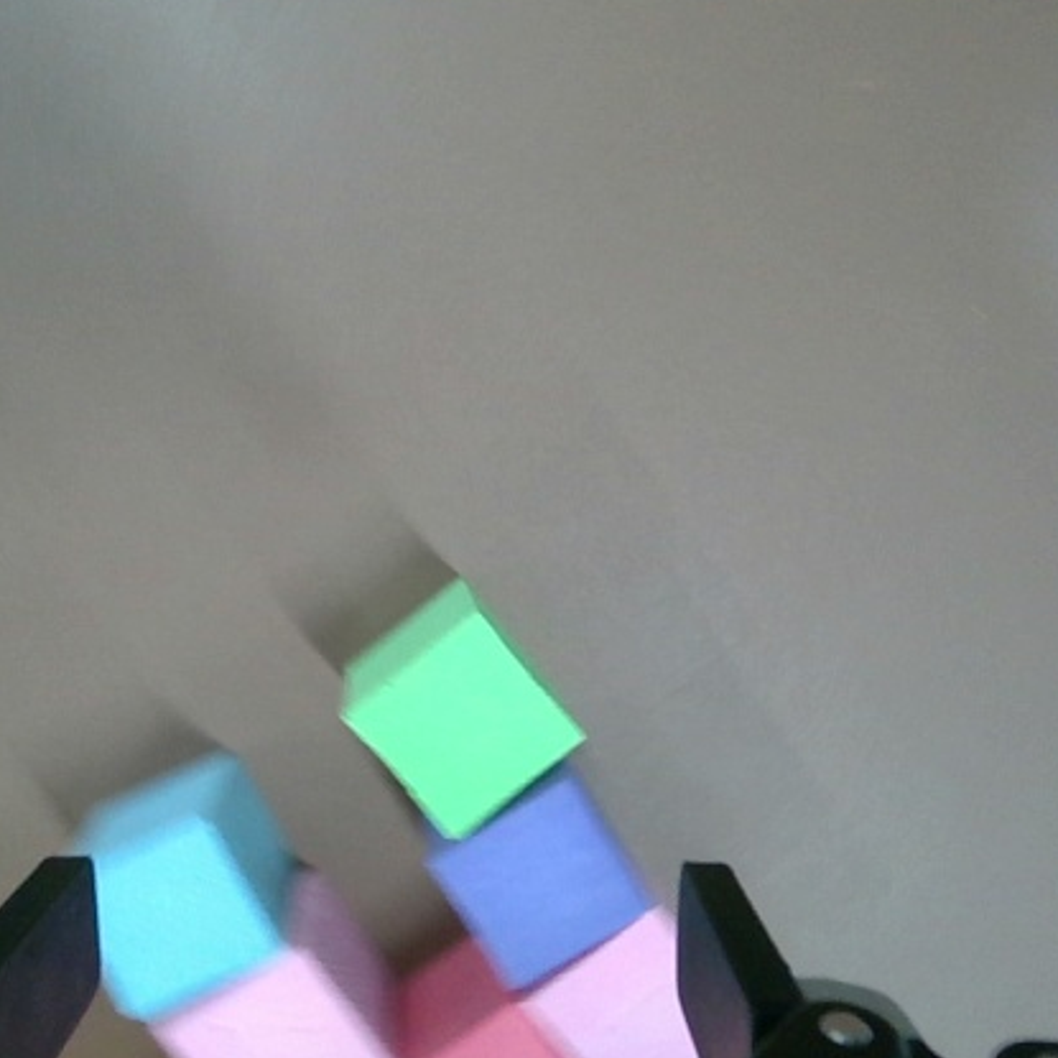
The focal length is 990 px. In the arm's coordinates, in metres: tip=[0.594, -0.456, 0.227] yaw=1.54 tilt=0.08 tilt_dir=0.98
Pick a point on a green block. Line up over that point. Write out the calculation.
Green block: pixel (462, 704)
Where the gripper would land: (384, 647)
Error right in the picture ≈ 0.025 m
Error up in the picture ≈ -0.014 m
Picture right, in the arm's axes = (cos(yaw), sin(yaw)) = (cos(1.54), sin(1.54)) = (0.031, 1.000)
Picture up, in the arm's axes = (-sin(yaw), cos(yaw)) = (-1.000, 0.031)
Move = error right * picture right + error up * picture up = 0.025 * (0.031, 1.000) + (-0.014) * (-1.000, 0.031) = (0.015, 0.025) m
Goal = tip + move = (0.594, -0.456) + (0.015, 0.025) = (0.609, -0.431) m
Distance to move = sqrt(0.015^2 + 0.025^2) = 0.029 m
Lined up before moving (within 0.02 m)? 0.029 >= 0.02, so no
